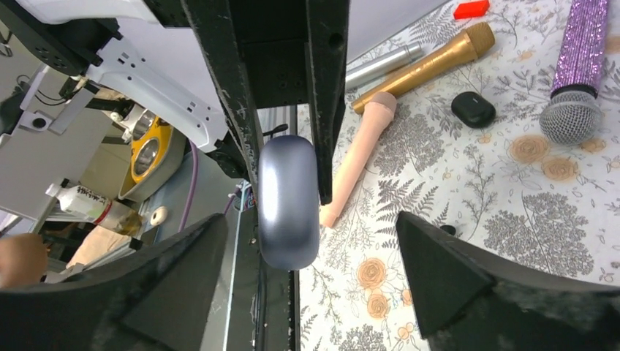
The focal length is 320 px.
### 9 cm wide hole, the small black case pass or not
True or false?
True

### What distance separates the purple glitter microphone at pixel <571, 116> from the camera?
I'd say 30.9 cm.

